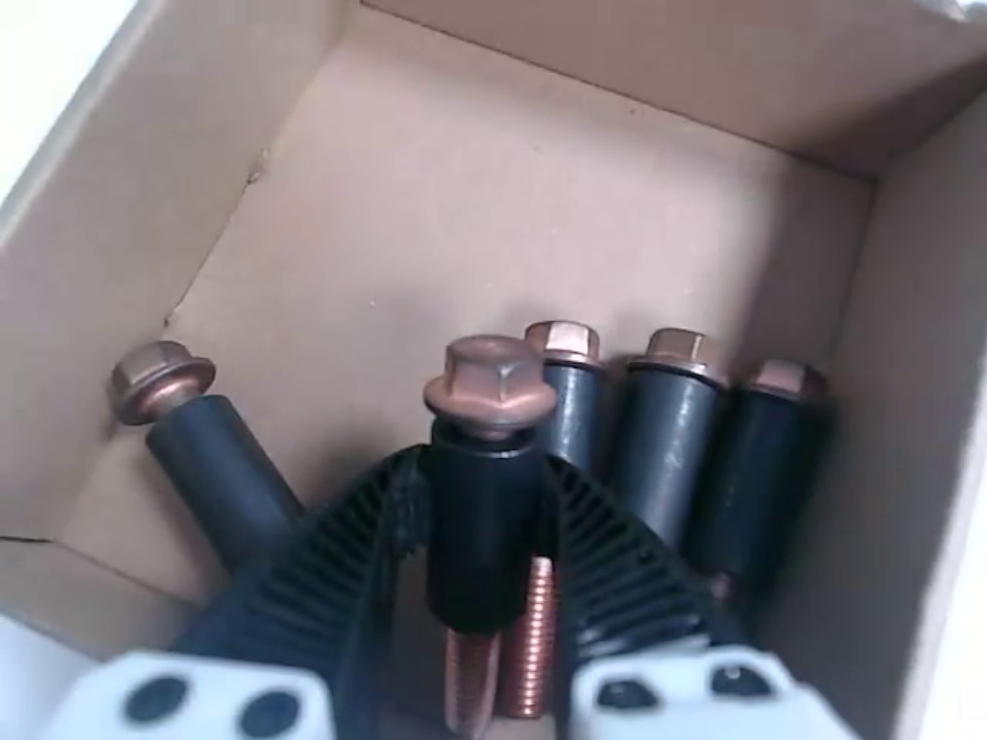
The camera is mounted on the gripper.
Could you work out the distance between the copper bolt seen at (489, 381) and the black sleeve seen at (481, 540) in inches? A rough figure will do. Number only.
1
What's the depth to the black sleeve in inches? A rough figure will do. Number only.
5
